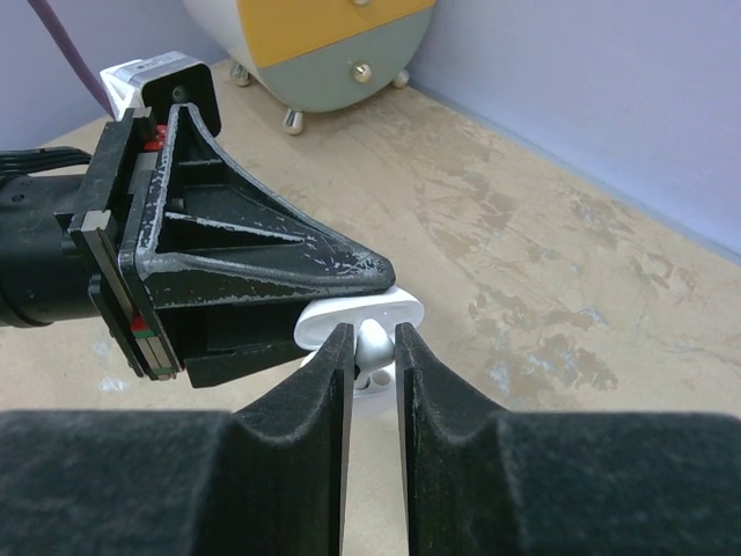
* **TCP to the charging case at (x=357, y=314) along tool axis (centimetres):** 1.0
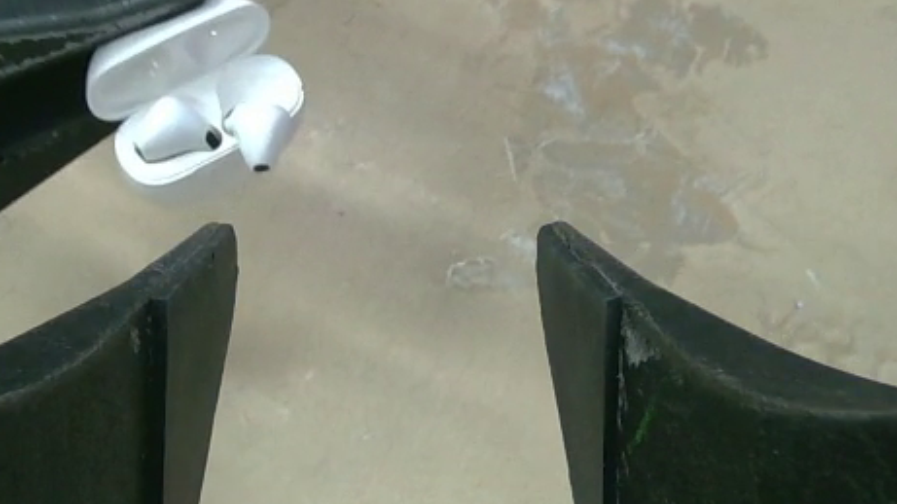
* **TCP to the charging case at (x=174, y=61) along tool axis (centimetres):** 4.7
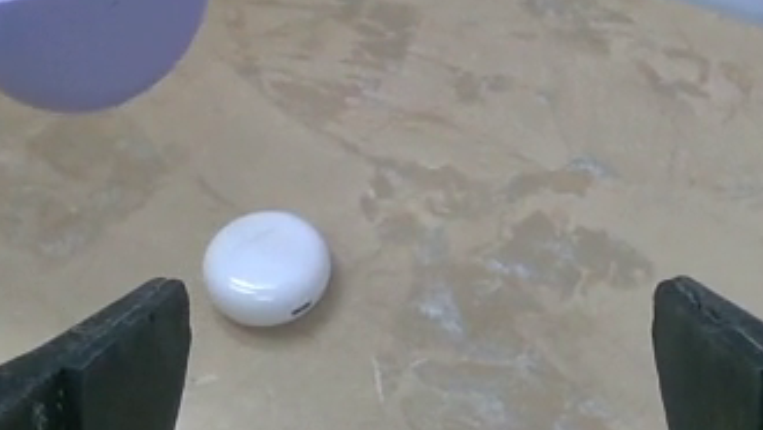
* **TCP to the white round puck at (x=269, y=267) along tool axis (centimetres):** 11.6
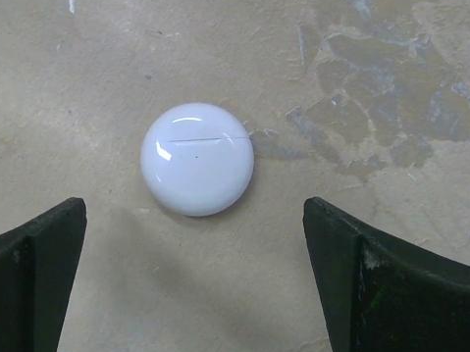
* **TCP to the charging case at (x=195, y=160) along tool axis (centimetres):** 2.2
